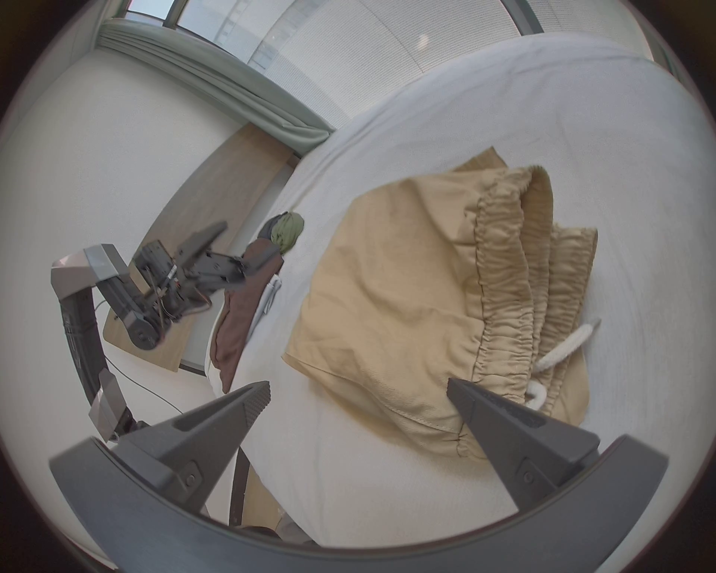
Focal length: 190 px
Input: Does point column 406, row 350 appear closer to the camera than point column 298, row 253 in this picture? Answer yes or no.
Output: Yes
Input: Could you estimate how far point column 360, row 259 is from the camera? Measure in mm. Number only.
Output: 194
Input: Which is the closer of the two, point column 393, row 297 or point column 256, row 351?
Output: point column 393, row 297
